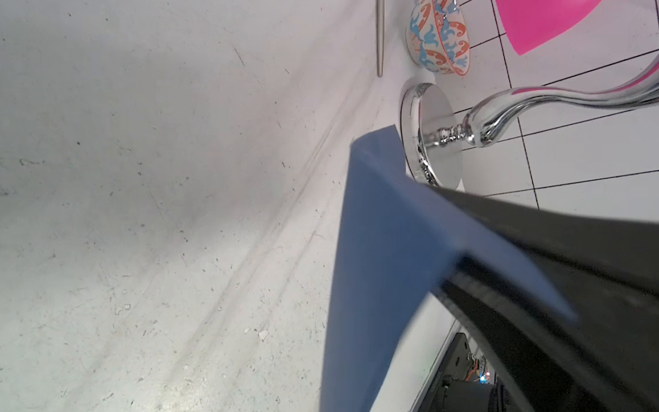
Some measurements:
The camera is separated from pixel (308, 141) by 347 millimeters.
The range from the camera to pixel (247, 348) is 265 millimeters.
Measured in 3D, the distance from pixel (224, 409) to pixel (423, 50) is 456 millimeters.
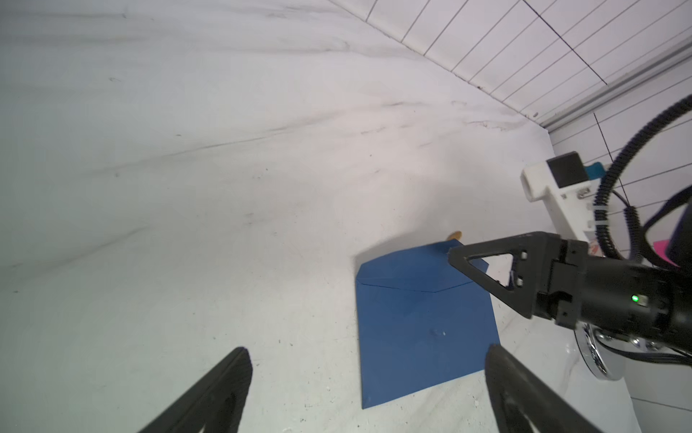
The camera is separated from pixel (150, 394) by 158 millimeters.
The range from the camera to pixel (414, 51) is 463 millimeters.
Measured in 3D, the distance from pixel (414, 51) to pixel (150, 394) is 565 millimeters.
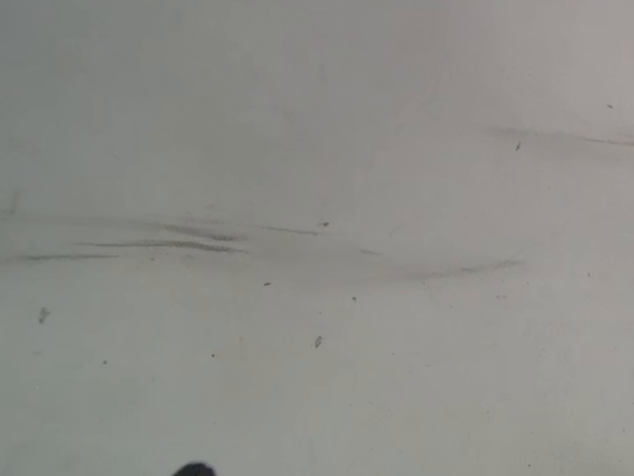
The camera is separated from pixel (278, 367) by 200 millimeters.
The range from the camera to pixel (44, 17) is 181 millimeters.
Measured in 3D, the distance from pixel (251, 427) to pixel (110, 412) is 38 millimeters.
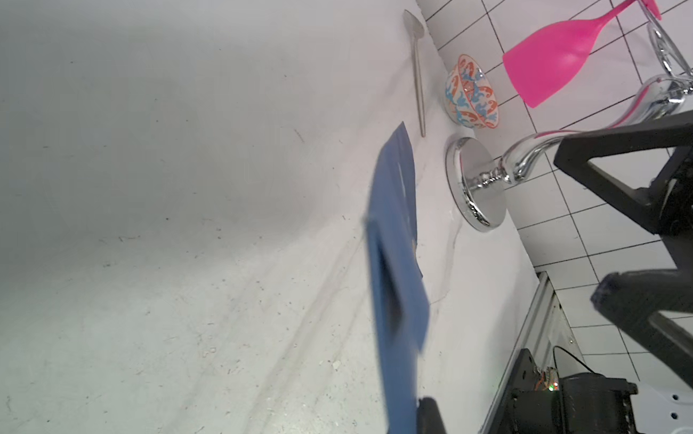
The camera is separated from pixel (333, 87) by 406 millimeters.
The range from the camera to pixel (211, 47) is 316 millimeters.
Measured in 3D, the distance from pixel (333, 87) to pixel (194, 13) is 147 millimeters.
